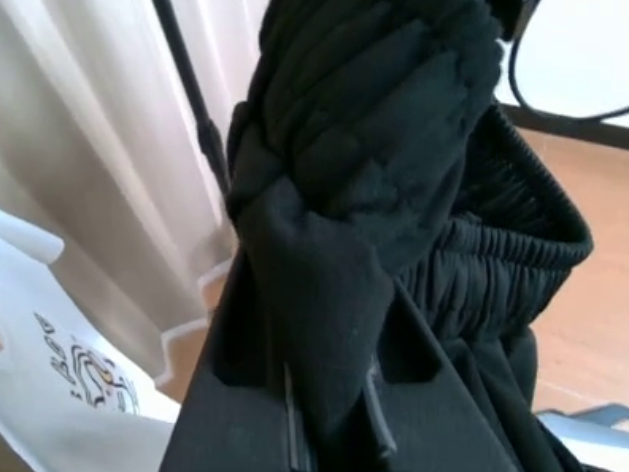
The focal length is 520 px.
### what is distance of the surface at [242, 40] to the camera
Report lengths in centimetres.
Its depth is about 126.7 cm.

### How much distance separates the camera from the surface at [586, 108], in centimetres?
About 164.8 cm from the camera.

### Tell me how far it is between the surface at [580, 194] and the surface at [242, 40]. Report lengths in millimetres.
My estimate is 1093 mm.

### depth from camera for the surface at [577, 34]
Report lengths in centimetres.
About 145.9 cm.

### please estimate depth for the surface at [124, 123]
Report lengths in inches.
38.9 in or so.

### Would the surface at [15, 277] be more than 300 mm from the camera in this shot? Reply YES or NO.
YES.

